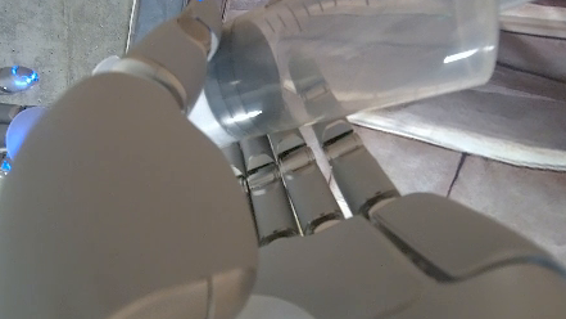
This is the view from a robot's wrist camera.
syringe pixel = x=366, y=37
